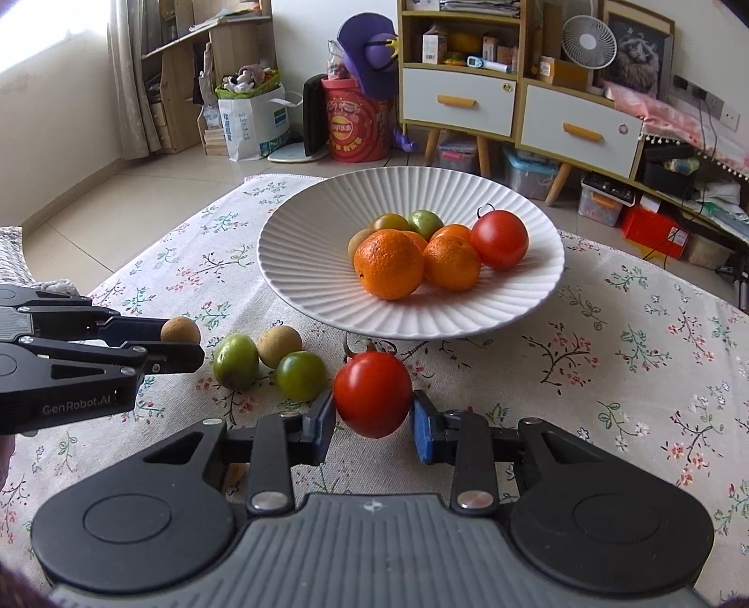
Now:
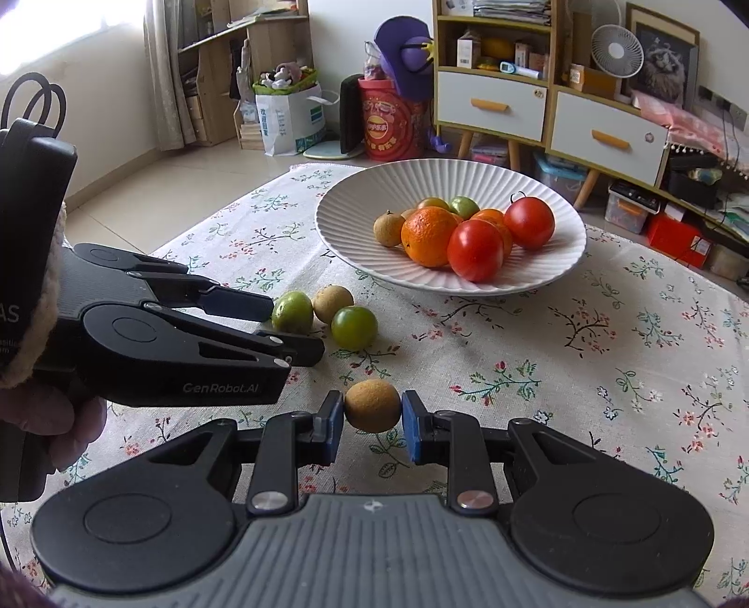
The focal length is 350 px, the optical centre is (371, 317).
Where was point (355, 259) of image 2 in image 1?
[299, 298]
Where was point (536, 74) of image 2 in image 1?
[505, 67]
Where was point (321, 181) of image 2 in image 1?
[275, 195]
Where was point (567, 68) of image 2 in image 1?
[537, 61]
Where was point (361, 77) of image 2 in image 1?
[324, 77]
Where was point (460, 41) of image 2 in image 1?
[425, 36]
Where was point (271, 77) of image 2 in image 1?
[233, 81]
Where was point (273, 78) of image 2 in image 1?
[235, 82]
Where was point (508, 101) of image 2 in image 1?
[476, 96]
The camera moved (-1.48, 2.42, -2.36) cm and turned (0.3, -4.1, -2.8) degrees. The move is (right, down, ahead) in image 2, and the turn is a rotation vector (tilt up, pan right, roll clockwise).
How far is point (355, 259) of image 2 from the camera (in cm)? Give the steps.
Same point in image 1: (299, 298)
Lens distortion: small
Corrected for the turn = (299, 298) rotated by (-0.3, 4.1, 2.8) degrees = (326, 297)
Disparity in y = 297 − 259 = 38 px
Pixels from centre = 297 − 317 = -20 px
Depth = (focal length × move down − pixels from centre × move ahead) / disparity = (350 × 2.42 − (-20) × (-2.36)) / 38 = (847 − 47.2) / 38 = 799.8 / 38 = 21.0 cm
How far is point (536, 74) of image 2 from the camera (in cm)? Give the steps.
Same point in image 1: (505, 67)
Lens distortion: too large to triangulate
Depth by eye ≈ 74.0 cm
